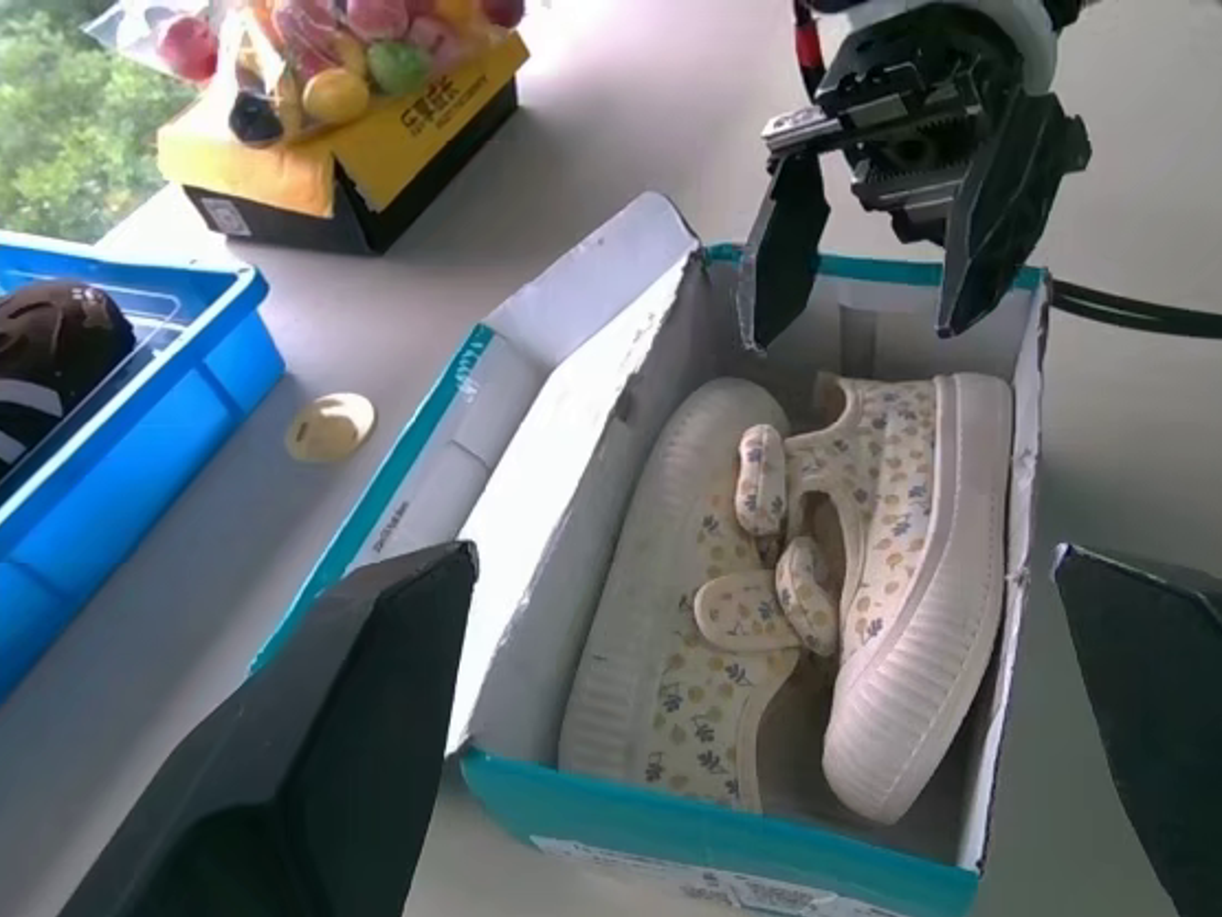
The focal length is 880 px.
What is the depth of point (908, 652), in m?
0.221
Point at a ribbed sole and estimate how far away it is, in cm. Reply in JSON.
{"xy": [904, 693], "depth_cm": 21.7}
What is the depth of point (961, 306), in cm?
21.1
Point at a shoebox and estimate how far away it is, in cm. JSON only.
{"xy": [348, 188], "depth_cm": 46.1}
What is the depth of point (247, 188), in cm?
46.1
